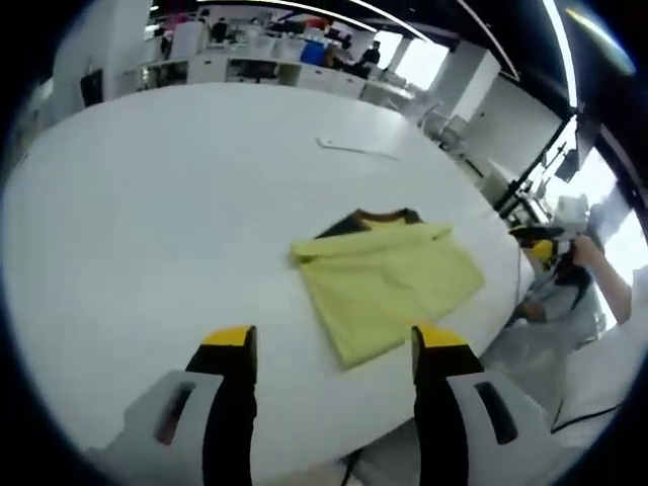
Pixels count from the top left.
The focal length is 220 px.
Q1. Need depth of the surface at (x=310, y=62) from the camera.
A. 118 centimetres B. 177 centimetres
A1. B.

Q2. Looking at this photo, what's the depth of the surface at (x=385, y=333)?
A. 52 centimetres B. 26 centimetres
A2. B.

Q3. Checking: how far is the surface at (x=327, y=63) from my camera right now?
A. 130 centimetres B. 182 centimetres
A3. B.

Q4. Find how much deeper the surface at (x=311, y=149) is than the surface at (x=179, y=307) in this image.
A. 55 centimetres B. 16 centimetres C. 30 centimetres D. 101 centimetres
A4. C.

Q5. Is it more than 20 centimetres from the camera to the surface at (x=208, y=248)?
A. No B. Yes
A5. B.

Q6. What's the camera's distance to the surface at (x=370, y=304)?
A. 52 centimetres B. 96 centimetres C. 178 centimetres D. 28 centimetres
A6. D.

